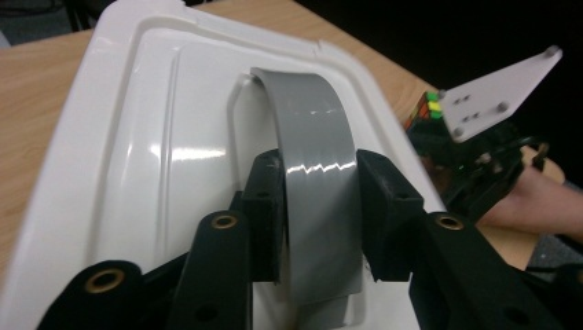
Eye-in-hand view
estimated depth of the spot at (424, 116): 34.8 cm
camera-to-spot at (239, 231) distance: 6.8 cm
depth reading for the spot at (77, 51): 40.0 cm
